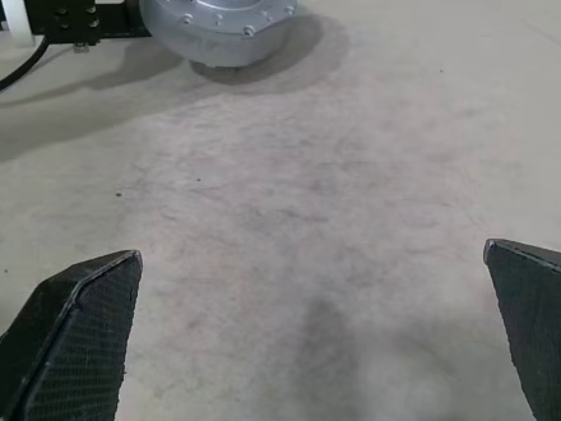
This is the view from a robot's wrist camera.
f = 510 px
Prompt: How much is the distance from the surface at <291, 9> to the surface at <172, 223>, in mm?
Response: about 148 mm

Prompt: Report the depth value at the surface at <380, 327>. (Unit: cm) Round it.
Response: about 20 cm

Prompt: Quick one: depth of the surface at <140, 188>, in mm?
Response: about 274 mm

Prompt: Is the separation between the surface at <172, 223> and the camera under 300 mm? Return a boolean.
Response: true

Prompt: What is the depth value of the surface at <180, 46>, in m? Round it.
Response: about 0.29 m

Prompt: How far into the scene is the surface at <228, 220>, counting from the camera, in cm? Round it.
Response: about 25 cm

